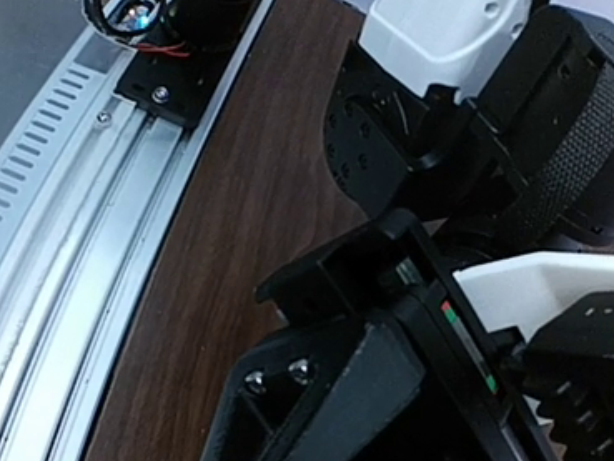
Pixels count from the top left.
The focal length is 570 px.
From this vantage point, how far off is point [488, 192]?
0.204m.

Pick the nearer of point [523, 283] and point [543, 20].
Point [523, 283].

Guess how far point [511, 423] is from the lens.
0.141m.

